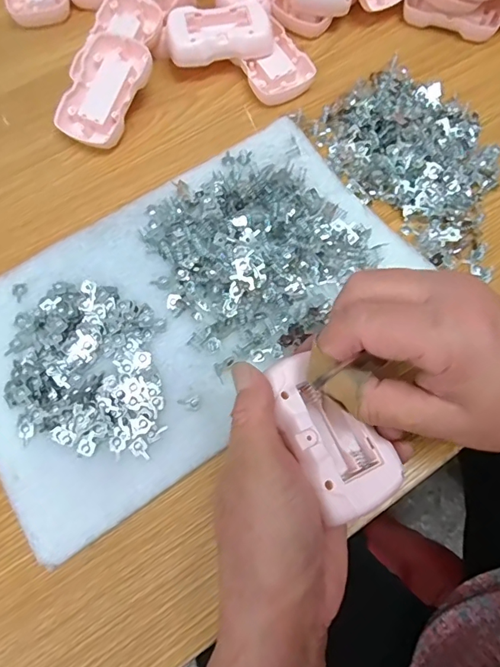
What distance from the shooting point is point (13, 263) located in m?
0.327

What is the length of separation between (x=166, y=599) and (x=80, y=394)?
0.424 ft

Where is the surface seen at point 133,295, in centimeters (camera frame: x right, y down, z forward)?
(-8.0, -2.6, 31.3)

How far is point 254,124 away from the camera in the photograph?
0.384 meters

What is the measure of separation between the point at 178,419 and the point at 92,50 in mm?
307

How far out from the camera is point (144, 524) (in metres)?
0.270

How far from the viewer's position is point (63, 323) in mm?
300

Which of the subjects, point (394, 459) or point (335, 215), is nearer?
point (394, 459)

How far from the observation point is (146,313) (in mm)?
308

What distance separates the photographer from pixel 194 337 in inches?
11.76

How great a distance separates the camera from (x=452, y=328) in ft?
0.619

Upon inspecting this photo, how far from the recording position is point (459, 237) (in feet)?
1.104

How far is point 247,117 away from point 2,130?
0.206 metres

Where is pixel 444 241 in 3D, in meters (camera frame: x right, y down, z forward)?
(0.144, -0.068, 0.338)

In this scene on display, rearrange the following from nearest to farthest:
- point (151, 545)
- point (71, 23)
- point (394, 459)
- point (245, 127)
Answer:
point (394, 459) < point (151, 545) < point (245, 127) < point (71, 23)

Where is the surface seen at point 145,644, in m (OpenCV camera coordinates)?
(-0.057, 0.171, 0.249)

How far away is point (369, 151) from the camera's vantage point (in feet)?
1.178

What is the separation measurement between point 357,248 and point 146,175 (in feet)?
0.593

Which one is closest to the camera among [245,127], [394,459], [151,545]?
[394,459]

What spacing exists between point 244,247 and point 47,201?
0.546 ft

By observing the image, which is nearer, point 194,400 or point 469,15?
point 194,400

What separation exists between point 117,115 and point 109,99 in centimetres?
1.5

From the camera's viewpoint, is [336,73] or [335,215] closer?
[335,215]
